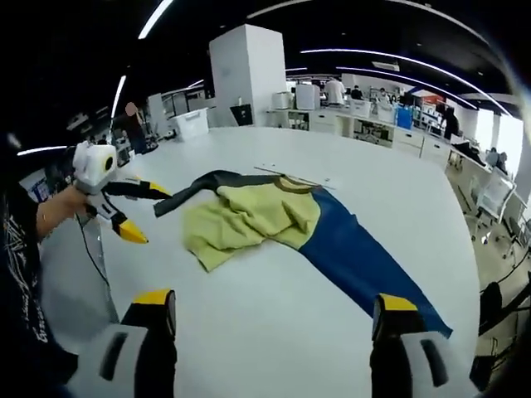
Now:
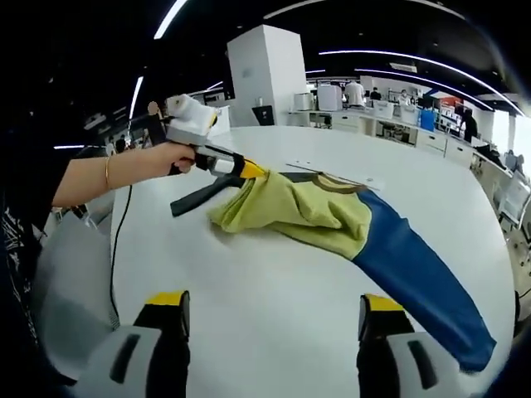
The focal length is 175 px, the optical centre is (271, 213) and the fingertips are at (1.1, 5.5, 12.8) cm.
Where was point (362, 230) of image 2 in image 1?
[309, 226]
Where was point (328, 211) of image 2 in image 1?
[282, 210]
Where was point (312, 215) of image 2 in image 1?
[267, 214]
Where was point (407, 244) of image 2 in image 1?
[354, 237]
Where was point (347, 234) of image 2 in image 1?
[297, 229]
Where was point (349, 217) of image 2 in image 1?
[298, 214]
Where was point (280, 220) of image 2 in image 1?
[242, 219]
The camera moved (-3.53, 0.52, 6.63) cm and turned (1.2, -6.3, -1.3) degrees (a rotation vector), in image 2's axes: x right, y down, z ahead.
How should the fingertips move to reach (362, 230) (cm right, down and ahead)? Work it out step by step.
Same point in image 1: (309, 226)
Lens distortion: too large to triangulate
Depth ≈ 24.4 cm
Right of the camera ≈ 14.1 cm
Down from the camera ≈ 2.7 cm
Offset = (right, down, depth) - fingertips = (14.1, 2.7, 24.4) - (1.1, 5.5, 12.8) = (13.0, -2.8, 11.6) cm
Between the fingers? no
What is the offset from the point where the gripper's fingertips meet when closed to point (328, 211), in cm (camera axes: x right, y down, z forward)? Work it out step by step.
Same point in image 1: (282, 210)
Lens distortion: too large to triangulate
Depth ≈ 26.9 cm
Right of the camera ≈ 9.1 cm
Down from the camera ≈ -0.3 cm
Offset = (right, down, depth) - fingertips = (9.1, -0.3, 26.9) - (1.1, 5.5, 12.8) = (8.0, -5.8, 14.1) cm
Between the fingers? no
